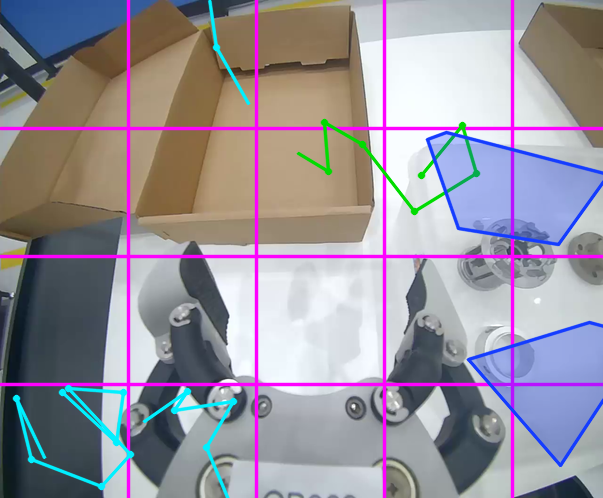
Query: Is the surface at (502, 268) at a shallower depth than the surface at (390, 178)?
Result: Yep.
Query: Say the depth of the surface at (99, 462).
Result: It's 20.9 centimeters away.
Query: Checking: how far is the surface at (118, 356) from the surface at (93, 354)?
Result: It comes to 3.9 centimeters.
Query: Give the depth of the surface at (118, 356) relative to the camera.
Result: Depth: 24.1 centimeters.
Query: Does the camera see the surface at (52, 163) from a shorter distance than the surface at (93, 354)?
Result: Nope.
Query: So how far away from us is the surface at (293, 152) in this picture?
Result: 29.3 centimeters.
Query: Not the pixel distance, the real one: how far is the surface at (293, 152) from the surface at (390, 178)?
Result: Estimated: 12.5 centimeters.
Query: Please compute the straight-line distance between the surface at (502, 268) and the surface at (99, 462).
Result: Roughly 42.5 centimeters.
